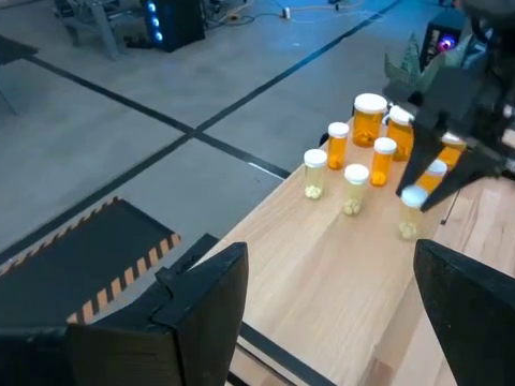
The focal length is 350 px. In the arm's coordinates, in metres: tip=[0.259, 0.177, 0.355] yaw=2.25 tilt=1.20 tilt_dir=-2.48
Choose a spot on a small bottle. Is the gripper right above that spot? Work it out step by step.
Small bottle: at (385, 145)
Spot straight below the gripper: below the image
Error right in the image ≈ 0.097 m
Error up in the image ≈ 0.288 m
Image right, in the arm's axes = (cos(yaw), sin(yaw)) = (cos(2.25), sin(2.25)) = (-0.628, 0.778)
Image up, in the arm's axes = (-sin(yaw), cos(yaw)) = (-0.778, -0.628)
Move = error right * image right + error up * image up = 0.097 * (-0.628, 0.778) + 0.288 * (-0.778, -0.628) = (-0.285, -0.105) m
New position = tip + move = (0.259, 0.177) + (-0.285, -0.105) = (-0.026, 0.072) m
Distance to move = sqrt((-0.285)^2 + (-0.105)^2) = 0.304 m
Lined up (within 0.02 m)? 0.304 >= 0.02, so no
